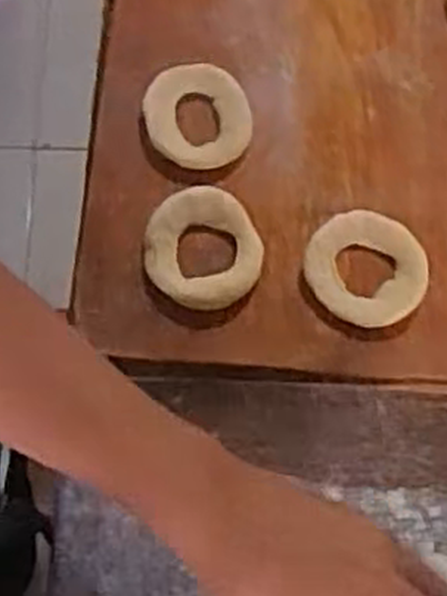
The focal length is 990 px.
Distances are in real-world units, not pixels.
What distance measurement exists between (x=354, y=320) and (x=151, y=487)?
153 mm

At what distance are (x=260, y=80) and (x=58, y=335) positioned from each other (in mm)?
205

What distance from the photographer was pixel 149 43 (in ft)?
1.937

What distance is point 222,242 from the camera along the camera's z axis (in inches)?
21.50

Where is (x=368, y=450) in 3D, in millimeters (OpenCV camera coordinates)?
(83, 86, 582)

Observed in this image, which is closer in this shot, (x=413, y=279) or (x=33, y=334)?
(x=33, y=334)

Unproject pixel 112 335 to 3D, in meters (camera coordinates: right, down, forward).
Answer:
(-0.059, 0.019, 0.536)

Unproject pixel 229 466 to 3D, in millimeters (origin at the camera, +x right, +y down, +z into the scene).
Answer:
(3, 76, 465)

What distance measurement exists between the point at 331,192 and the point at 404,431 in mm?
145

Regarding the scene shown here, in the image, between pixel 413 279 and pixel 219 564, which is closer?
pixel 219 564

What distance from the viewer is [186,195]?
550 millimetres

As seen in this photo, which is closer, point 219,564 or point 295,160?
point 219,564

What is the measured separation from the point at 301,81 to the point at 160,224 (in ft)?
0.404

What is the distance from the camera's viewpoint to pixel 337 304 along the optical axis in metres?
0.546

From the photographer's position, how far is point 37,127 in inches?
63.23

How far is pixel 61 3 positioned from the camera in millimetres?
1619

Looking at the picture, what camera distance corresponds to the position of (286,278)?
1.808ft

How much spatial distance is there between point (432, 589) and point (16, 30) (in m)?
1.368

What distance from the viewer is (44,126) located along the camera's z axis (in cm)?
160.6

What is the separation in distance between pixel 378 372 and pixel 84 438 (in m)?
0.162

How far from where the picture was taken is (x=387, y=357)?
0.537 metres
